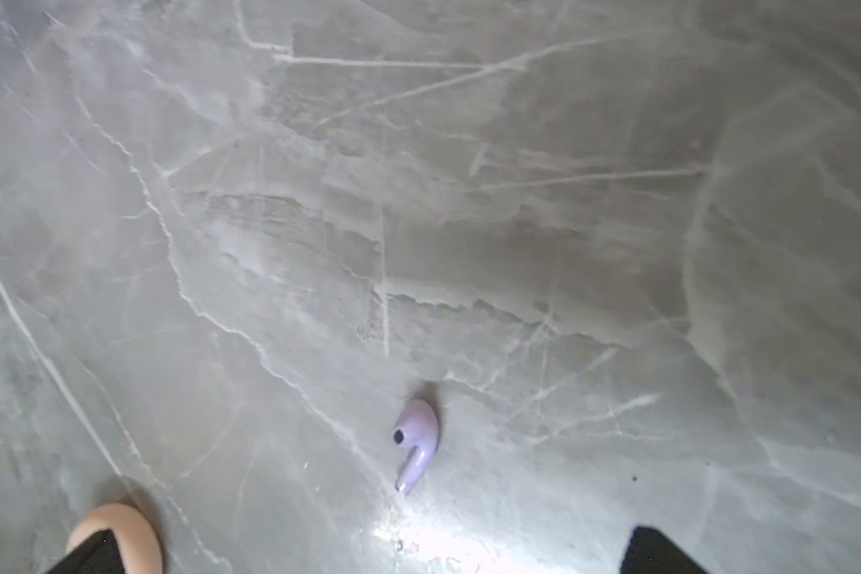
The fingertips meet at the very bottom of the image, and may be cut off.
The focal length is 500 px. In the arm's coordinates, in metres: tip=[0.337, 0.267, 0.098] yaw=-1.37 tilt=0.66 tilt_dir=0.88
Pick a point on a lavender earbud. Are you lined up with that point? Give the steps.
Lavender earbud: pixel (419, 433)
Where the gripper would land if lowered straight down: (472, 446)
Gap right in the image ≈ -0.014 m
Gap up in the image ≈ 0.005 m
Image right, in the arm's axes = (cos(yaw), sin(yaw)) = (cos(-1.37), sin(-1.37)) = (0.199, -0.980)
Image up, in the arm's axes = (-sin(yaw), cos(yaw)) = (0.980, 0.199)
Move = gap right × image right + gap up × image up = -0.014 × (0.199, -0.980) + 0.005 × (0.980, 0.199) = (0.002, 0.015) m
Goal = tip + move = (0.337, 0.267) + (0.002, 0.015) = (0.339, 0.282) m
Length of the move = √(0.002² + 0.015²) = 0.015 m
Lined up (within 0.02 m)? 0.015 < 0.02, so yes
